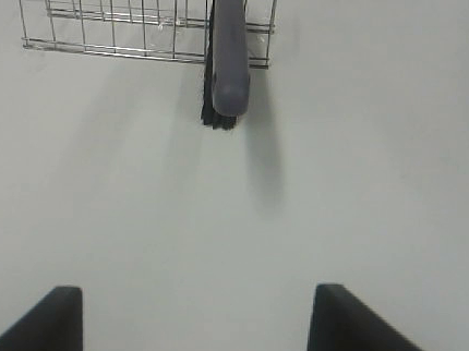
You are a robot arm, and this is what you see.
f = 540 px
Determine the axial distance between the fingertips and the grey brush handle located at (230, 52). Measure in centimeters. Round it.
Close to 32 centimeters.
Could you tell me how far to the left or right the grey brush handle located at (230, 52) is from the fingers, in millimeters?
That's 33 millimeters right.
